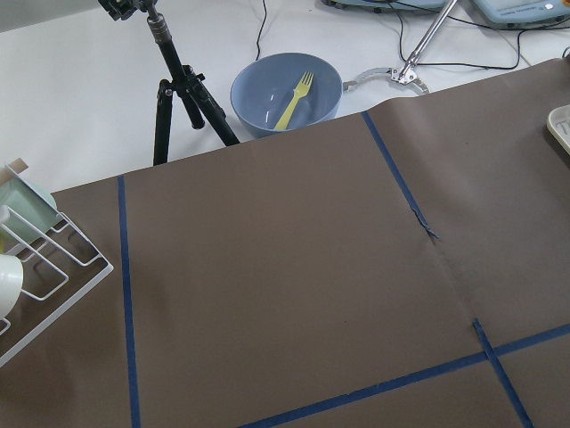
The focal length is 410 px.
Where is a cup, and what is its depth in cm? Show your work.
Location: (11, 265)
Endpoints: (11, 256), (11, 309)
Apparent size = 309 − 256 = 53 px
True size ≈ 5.8 cm
Depth = focal length × true size ÷ apparent size = 410 × 5.8 ÷ 53 = 44.9 cm
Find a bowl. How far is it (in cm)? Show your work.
Location: (262, 89)
Endpoints: (231, 105), (340, 77)
Apparent size = √((340 − 231)² + (105 − 77)²) = 113 px
True size ≈ 19.5 cm
Depth = focal length × true size ÷ apparent size = 410 × 19.5 ÷ 113 = 70.8 cm
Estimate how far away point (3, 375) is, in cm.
49.5
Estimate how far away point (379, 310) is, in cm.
49.7
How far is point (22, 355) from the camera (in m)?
0.506
